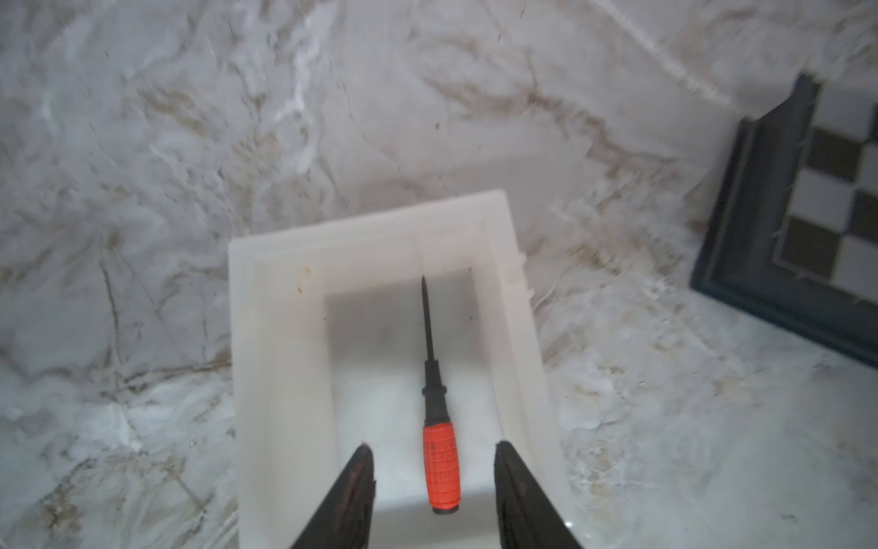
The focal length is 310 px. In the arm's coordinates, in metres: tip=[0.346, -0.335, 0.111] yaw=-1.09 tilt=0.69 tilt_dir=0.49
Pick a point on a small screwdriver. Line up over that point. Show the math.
Small screwdriver: at (432, 394)
Going straight down, the gripper lands at: (437, 406)
Offset right in the image ≈ -0.003 m
Offset up in the image ≈ 0.007 m
Image right, in the arm's axes = (cos(yaw), sin(yaw)) = (cos(-1.09), sin(-1.09)) = (0.462, -0.887)
Image up, in the arm's axes = (-sin(yaw), cos(yaw)) = (0.887, 0.462)
Move = offset right × image right + offset up × image up = -0.003 × (0.462, -0.887) + 0.007 × (0.887, 0.462) = (0.005, 0.006) m
Goal = tip + move = (0.346, -0.335) + (0.005, 0.006) = (0.351, -0.329) m
Length of the move = √(0.005² + 0.006²) = 0.008 m
Lined up before moving (within 0.02 m)? 0.008 < 0.02, so yes
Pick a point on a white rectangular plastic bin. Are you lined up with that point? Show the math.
White rectangular plastic bin: at (281, 332)
Going straight down, the gripper lands at: (437, 406)
Offset right in the image ≈ -0.074 m
Offset up in the image ≈ 0.038 m
Image right, in the arm's axes = (cos(yaw), sin(yaw)) = (cos(-1.09), sin(-1.09)) = (0.462, -0.887)
Image up, in the arm's axes = (-sin(yaw), cos(yaw)) = (0.887, 0.462)
Move = offset right × image right + offset up × image up = -0.074 × (0.462, -0.887) + 0.038 × (0.887, 0.462) = (0.000, 0.083) m
Goal = tip + move = (0.346, -0.335) + (0.000, 0.083) = (0.346, -0.252) m
Length of the move = √(0.000² + 0.083²) = 0.083 m
Lined up (within 0.02 m)? 0.083 ≥ 0.02, so no
